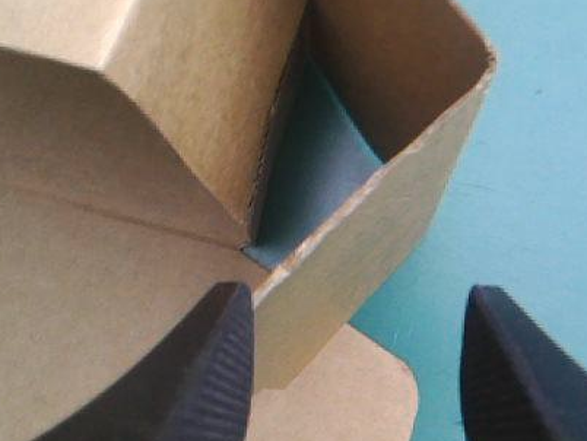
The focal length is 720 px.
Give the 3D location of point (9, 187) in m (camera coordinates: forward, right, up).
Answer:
(0.360, -0.135, 0.017)

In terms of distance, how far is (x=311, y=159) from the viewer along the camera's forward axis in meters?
0.34

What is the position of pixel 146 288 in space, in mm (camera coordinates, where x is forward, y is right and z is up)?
(348, -68, -31)

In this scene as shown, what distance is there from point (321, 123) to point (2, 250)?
163 mm

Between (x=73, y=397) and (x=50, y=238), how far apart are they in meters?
0.07

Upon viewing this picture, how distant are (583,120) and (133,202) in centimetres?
21.4

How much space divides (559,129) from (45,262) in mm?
250

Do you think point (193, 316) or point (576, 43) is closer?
point (193, 316)

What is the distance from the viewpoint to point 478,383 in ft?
0.36

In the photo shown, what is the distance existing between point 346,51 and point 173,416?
0.732 feet

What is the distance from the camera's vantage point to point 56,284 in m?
0.35

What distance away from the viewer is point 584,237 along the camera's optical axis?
1.071ft

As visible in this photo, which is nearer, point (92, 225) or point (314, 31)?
point (314, 31)

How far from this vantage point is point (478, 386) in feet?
0.36

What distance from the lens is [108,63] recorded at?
0.495 feet

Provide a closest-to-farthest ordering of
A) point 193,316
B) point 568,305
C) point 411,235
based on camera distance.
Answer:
point 193,316 → point 411,235 → point 568,305

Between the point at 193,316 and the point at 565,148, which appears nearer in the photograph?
the point at 193,316

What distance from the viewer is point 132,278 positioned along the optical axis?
349mm

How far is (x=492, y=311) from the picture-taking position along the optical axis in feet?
0.35

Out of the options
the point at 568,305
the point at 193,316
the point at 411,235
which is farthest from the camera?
the point at 568,305

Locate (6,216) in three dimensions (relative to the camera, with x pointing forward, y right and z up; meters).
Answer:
(0.360, -0.136, 0.003)

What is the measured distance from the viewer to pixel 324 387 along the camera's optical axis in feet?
1.08

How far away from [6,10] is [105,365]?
0.22m
